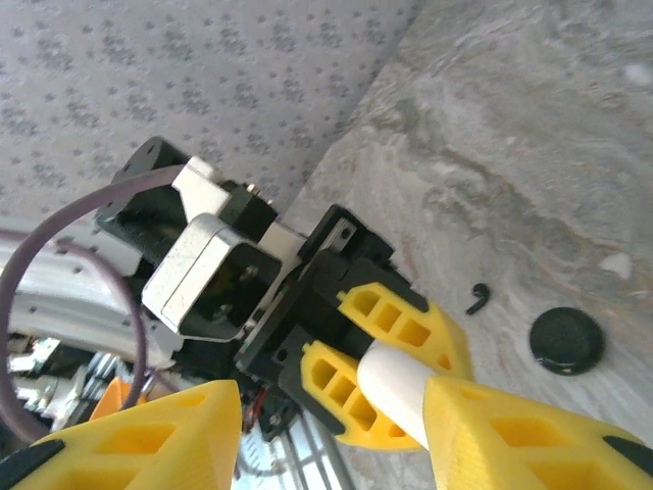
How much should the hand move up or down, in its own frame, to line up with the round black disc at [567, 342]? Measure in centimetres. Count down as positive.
+11.2
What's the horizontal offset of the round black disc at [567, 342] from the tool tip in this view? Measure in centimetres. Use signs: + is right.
+16.8
